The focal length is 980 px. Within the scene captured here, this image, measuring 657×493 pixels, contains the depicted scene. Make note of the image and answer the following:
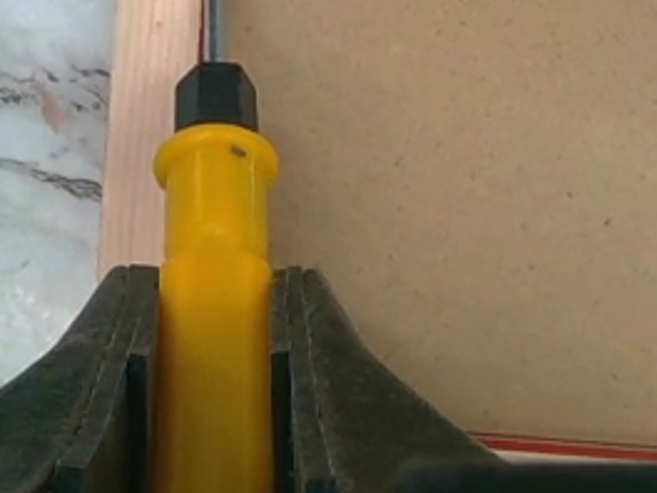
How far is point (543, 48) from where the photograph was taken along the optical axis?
0.190 metres

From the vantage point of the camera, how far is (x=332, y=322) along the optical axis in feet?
0.385

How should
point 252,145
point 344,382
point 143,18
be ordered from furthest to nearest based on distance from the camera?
point 143,18, point 252,145, point 344,382

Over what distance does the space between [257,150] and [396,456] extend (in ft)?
0.243

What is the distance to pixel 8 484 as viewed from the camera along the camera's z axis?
0.238 ft

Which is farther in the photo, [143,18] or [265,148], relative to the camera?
[143,18]

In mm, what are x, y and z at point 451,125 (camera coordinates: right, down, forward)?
(24, -24, 190)

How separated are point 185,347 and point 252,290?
0.48 inches

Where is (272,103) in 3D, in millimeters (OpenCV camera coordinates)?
(-11, -28, 189)

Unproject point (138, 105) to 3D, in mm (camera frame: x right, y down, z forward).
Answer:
(-37, -27, 187)

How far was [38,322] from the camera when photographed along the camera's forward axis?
201 millimetres

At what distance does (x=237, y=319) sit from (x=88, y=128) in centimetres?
9.0

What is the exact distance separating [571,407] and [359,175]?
60mm

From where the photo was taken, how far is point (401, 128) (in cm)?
19.0

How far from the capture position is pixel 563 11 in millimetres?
189

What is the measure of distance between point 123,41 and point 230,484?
107 millimetres

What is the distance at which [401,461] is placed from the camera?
8.0 centimetres

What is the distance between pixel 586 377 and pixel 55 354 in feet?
0.389

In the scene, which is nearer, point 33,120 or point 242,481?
point 242,481

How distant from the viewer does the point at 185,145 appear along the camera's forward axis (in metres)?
0.144

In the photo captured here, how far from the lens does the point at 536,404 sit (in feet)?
0.633

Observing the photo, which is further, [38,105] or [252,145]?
[38,105]

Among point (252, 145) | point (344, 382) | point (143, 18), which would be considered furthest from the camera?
point (143, 18)
